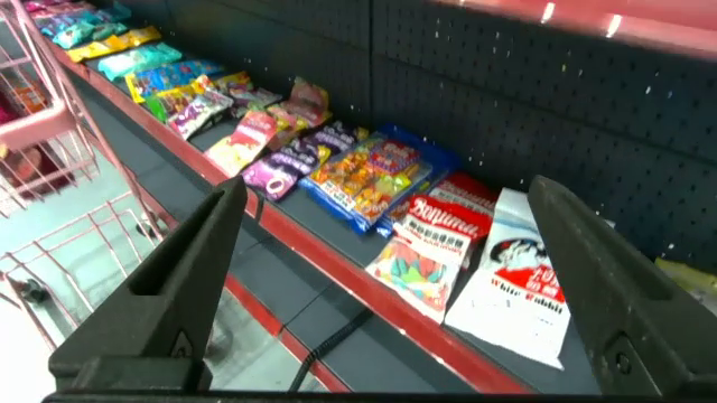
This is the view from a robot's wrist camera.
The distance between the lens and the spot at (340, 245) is 575 mm.
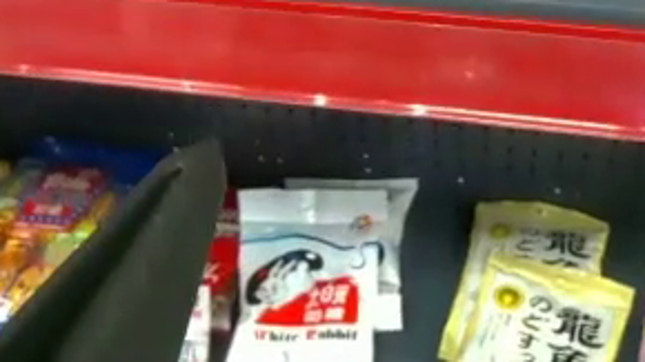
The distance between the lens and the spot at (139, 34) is 310 mm.
